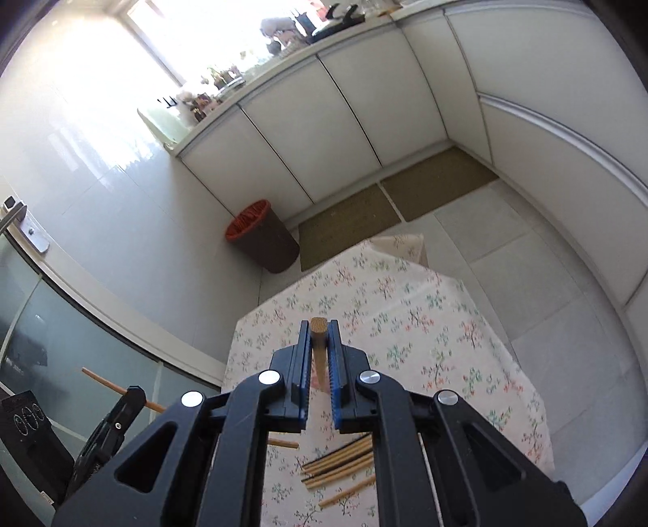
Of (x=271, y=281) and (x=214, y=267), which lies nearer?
(x=214, y=267)

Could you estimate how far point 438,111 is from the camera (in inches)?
36.95

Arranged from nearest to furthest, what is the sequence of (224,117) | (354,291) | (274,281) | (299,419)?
1. (299,419)
2. (354,291)
3. (224,117)
4. (274,281)

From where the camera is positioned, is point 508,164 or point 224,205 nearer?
point 508,164

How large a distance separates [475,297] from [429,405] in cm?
71.6

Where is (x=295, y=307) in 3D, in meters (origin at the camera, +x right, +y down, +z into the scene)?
(-0.062, 0.100, 0.626)

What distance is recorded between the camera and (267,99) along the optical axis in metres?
0.882

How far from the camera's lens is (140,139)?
2.569 feet

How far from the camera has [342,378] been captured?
0.078m

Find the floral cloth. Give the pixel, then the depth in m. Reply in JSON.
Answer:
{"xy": [405, 324], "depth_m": 0.446}

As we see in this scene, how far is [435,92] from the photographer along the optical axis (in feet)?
2.768

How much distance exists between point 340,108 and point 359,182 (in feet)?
1.339

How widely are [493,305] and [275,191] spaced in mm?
1081

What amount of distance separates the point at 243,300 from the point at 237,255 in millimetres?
235

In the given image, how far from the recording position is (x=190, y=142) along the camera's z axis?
3.161 feet

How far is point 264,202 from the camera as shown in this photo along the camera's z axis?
1131 millimetres

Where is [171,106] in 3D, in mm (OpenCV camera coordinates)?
(-875, -948, 1049)

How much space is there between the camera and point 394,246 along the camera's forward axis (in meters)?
0.636
